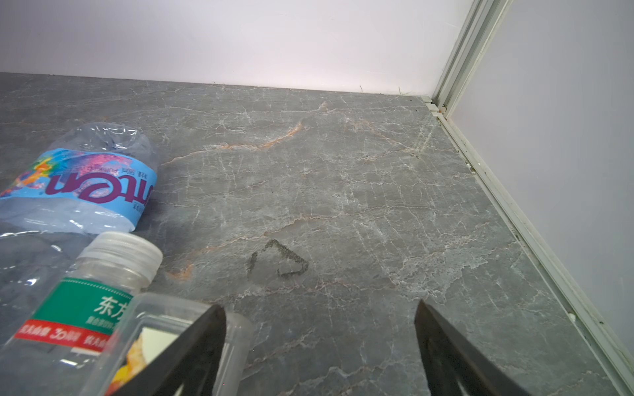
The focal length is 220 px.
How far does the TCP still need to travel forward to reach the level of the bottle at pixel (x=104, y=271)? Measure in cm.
3.7 cm

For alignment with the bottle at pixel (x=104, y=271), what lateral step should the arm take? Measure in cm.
13.1 cm to the left

